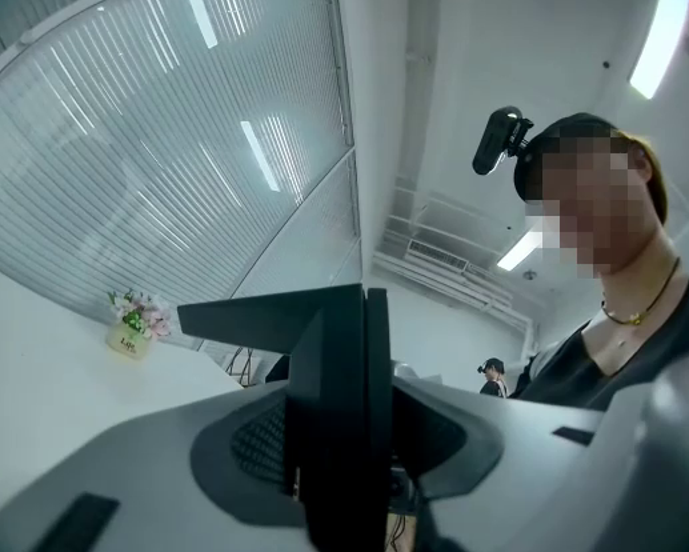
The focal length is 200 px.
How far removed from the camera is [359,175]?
61.21 inches

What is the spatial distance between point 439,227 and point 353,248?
1568mm

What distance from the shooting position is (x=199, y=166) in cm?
52.6

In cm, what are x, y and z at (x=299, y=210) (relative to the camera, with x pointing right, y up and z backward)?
(-25.5, 37.4, -108.9)

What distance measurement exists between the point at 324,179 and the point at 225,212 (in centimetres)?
68.3

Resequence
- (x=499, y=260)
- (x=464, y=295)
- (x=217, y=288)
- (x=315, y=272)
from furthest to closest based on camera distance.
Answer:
(x=464, y=295) > (x=499, y=260) > (x=315, y=272) > (x=217, y=288)

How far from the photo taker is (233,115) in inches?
21.25

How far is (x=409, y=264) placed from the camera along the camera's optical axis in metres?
3.014

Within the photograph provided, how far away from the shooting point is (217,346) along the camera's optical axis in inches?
33.72

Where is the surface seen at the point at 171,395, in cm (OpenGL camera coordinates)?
(-44.8, -31.0, -37.5)

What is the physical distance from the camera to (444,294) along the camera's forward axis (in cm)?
328.0

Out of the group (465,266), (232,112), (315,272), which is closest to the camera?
(232,112)

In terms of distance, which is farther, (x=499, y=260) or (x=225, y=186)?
(x=499, y=260)

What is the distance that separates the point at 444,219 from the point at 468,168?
0.905 metres

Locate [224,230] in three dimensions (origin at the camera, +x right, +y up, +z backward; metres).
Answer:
(-0.484, 0.187, -0.731)

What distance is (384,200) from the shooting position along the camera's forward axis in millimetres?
2555

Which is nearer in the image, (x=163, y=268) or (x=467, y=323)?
(x=163, y=268)

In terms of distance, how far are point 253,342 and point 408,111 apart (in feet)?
8.688

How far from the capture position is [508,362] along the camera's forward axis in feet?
8.748

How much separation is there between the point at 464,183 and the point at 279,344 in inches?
108.85

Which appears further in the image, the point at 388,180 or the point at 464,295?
the point at 464,295

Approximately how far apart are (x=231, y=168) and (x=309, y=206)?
58.7 cm

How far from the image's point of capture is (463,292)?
9.351 feet
